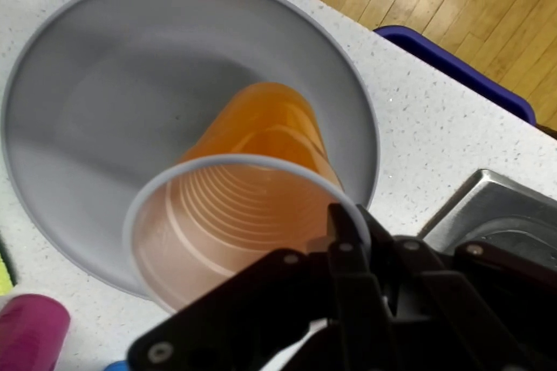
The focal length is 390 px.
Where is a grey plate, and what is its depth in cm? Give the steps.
Position in the image: (135, 64)
Edge pixels: (14, 187), (342, 53)
Apparent span = √((342 − 14)² + (187 − 53)²) = 354 px
Actual span ≈ 25.1 cm
Distance = focal length × actual span / apparent span = 390 × 25.1 / 354 = 27.7 cm
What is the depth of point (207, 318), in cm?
9.5
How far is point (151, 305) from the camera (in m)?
0.37
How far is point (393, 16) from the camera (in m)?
1.05
